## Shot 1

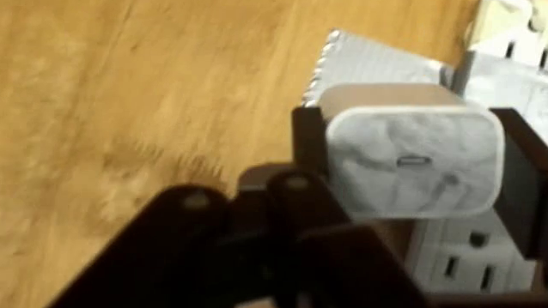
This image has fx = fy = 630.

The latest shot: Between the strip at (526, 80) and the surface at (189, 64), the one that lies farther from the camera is the surface at (189, 64).
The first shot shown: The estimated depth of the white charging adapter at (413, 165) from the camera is 0.148 meters.
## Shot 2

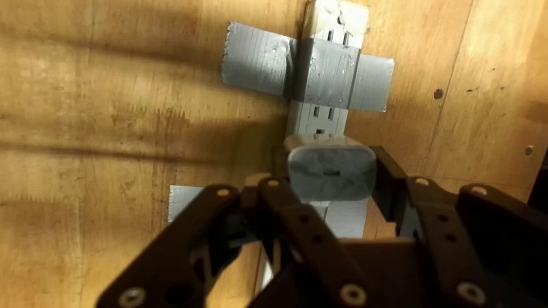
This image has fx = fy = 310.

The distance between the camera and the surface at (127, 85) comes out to 0.247 meters.
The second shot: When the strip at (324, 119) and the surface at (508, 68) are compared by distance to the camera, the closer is the strip at (324, 119).
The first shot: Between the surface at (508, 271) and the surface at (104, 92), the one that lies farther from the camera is the surface at (104, 92).
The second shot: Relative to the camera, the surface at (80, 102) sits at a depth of 0.243 meters.
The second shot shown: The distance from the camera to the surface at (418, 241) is 0.093 meters.
